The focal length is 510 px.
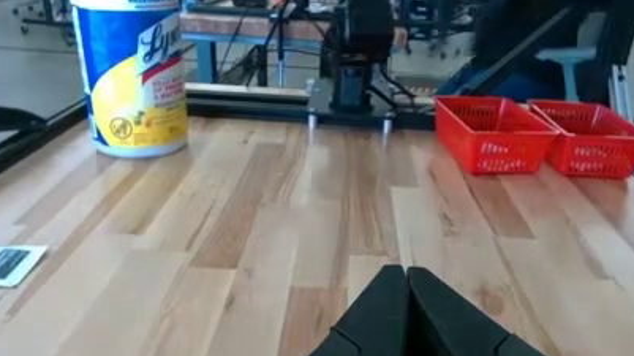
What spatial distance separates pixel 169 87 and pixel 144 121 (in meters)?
0.05

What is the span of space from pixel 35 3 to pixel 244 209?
5739mm

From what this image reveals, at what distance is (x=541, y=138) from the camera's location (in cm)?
57.8

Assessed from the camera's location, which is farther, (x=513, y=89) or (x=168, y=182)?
(x=513, y=89)

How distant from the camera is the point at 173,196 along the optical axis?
0.53 m

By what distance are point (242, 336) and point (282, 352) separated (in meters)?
0.03

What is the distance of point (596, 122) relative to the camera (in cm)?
67.7

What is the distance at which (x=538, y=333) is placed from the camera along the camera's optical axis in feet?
1.12

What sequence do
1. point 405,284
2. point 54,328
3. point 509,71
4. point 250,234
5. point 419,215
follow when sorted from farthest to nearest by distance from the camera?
point 509,71 → point 419,215 → point 250,234 → point 54,328 → point 405,284

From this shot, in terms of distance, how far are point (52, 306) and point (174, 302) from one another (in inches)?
3.22

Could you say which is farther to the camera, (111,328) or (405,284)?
(111,328)

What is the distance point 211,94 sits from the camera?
31.94 inches

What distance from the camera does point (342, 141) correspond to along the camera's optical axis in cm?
69.1

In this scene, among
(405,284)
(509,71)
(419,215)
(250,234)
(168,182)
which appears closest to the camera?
(405,284)

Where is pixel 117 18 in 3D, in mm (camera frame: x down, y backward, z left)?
(-161, -547, 199)

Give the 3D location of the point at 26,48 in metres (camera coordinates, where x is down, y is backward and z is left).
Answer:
(-1.061, -4.509, 2.383)

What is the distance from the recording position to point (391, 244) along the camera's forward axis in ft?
1.48

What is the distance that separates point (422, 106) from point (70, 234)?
0.51m

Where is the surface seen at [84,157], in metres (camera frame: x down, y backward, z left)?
(-0.022, -0.610, 0.262)

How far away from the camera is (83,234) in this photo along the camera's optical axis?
17.93 inches

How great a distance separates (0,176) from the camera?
0.56 metres

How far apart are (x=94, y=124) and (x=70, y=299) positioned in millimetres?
285
